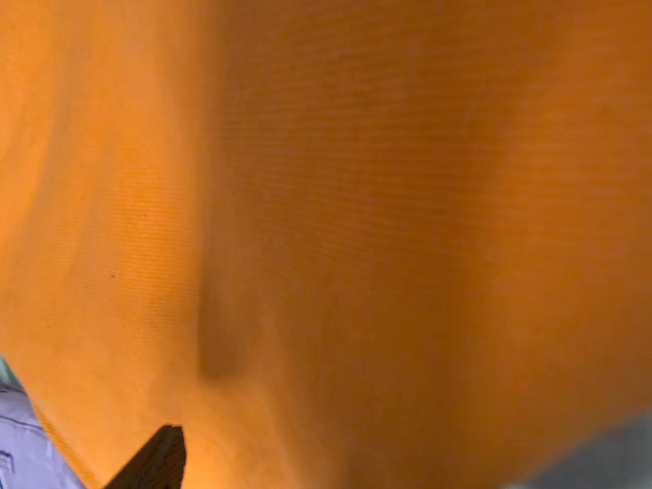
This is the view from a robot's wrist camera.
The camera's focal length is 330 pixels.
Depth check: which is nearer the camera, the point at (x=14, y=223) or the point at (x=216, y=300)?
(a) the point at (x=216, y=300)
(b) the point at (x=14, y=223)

(a)

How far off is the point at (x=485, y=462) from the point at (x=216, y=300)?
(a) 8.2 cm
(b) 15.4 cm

(a)

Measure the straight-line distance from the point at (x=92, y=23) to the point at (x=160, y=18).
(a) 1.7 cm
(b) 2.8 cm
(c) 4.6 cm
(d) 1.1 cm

(b)

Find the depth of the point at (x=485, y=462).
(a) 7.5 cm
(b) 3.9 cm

(a)

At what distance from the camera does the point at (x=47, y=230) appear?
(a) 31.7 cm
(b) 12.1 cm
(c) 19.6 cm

(b)

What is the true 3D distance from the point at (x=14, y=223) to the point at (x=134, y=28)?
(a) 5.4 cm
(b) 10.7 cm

(b)

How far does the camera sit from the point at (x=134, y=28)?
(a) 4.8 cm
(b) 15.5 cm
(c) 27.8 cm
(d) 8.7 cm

(d)

